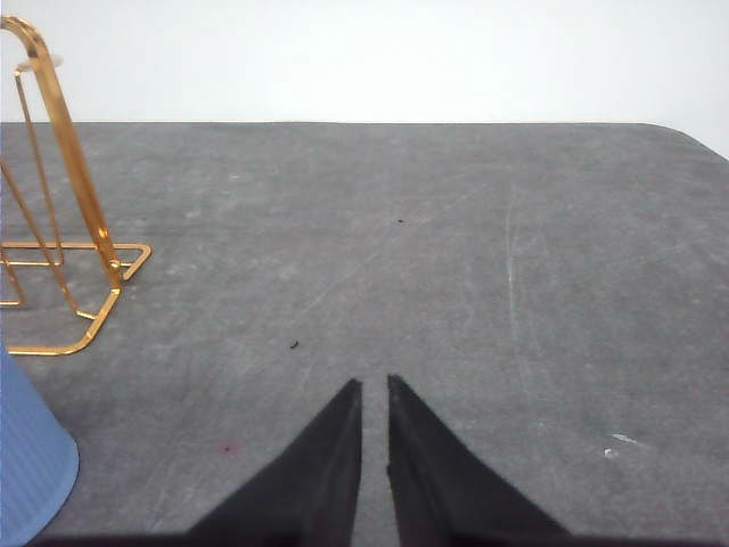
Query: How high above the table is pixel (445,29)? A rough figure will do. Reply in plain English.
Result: Relative to the table, the height of pixel (445,29) is 11 centimeters.
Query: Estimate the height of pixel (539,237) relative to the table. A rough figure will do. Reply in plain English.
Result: Pixel (539,237) is 0 centimeters above the table.
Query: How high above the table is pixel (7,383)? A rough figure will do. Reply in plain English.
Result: Measured up from the table, pixel (7,383) is at 6 centimeters.
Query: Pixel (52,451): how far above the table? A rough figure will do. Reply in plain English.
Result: Relative to the table, the height of pixel (52,451) is 2 centimeters.
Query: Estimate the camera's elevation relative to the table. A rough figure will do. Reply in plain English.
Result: The lens's height over the table is 21 centimeters.
